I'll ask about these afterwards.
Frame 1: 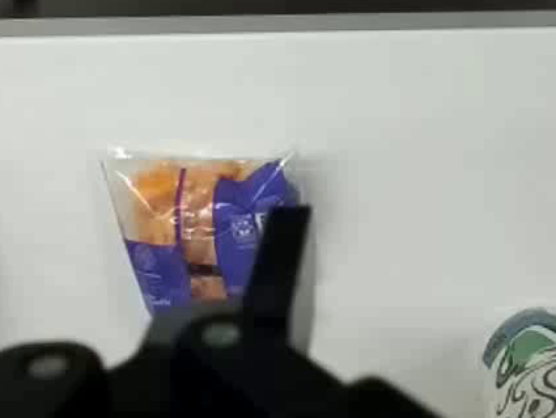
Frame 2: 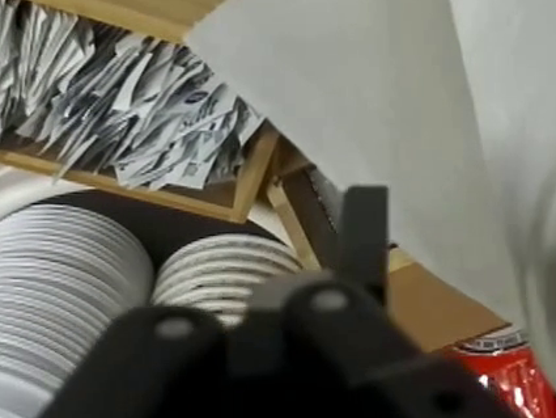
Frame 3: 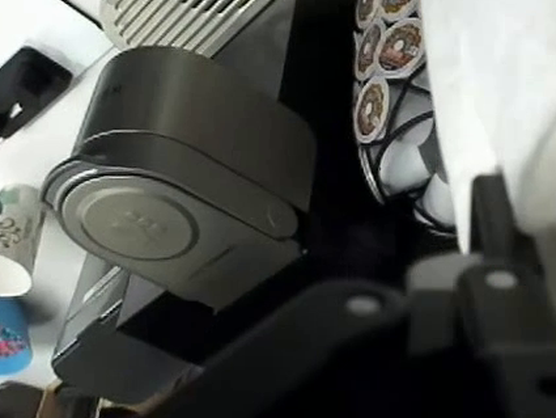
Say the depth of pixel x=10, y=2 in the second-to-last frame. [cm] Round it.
37 cm.
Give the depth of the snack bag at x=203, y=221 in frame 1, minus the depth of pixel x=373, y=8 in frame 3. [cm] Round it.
-31 cm.
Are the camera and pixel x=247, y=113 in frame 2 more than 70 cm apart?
No.
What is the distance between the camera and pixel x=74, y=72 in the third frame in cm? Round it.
105 cm.
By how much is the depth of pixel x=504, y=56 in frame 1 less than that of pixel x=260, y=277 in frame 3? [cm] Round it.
30 cm.
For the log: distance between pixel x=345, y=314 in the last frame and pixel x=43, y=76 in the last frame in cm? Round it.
96 cm.
